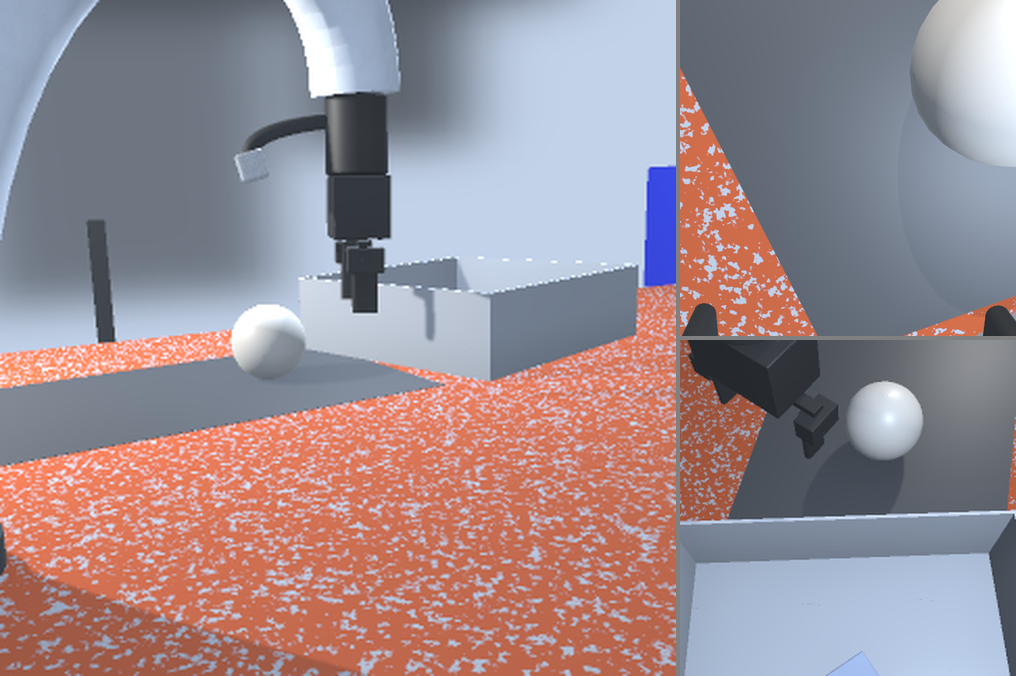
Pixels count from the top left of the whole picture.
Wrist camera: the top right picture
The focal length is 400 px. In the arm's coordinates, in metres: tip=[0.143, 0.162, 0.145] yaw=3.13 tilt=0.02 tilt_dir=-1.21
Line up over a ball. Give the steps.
Ball: pixel (1014, 75)
Where the gripper would land: (838, 233)
Gap right in the image ≈ 0.048 m
Gap up in the image ≈ 0.082 m
Image right, in the arm's axes = (cos(yaw), sin(yaw)) = (cos(3.13), sin(3.13)) = (-1.000, 0.012)
Image up, in the arm's axes = (-sin(yaw), cos(yaw)) = (-0.012, -1.000)
Move = gap right × image right + gap up × image up = 0.048 × (-1.000, 0.012) + 0.082 × (-0.012, -1.000) = (-0.049, -0.081) m
Target = tip + move = (0.143, 0.162) + (-0.049, -0.081) = (0.094, 0.081) m
Length of the move = √((-0.049)² + (-0.081)²) = 0.095 m
Already lined up (within 0.02 m)? 0.095 ≥ 0.02, so no
